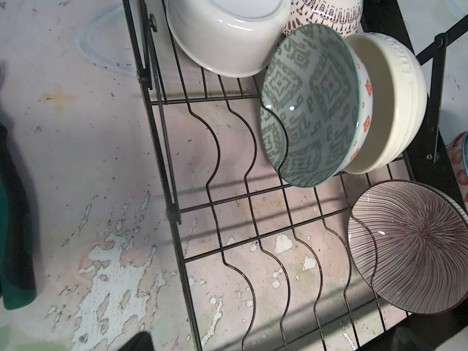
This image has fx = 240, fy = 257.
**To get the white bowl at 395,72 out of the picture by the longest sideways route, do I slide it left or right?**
left

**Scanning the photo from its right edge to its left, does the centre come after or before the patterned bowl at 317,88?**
after

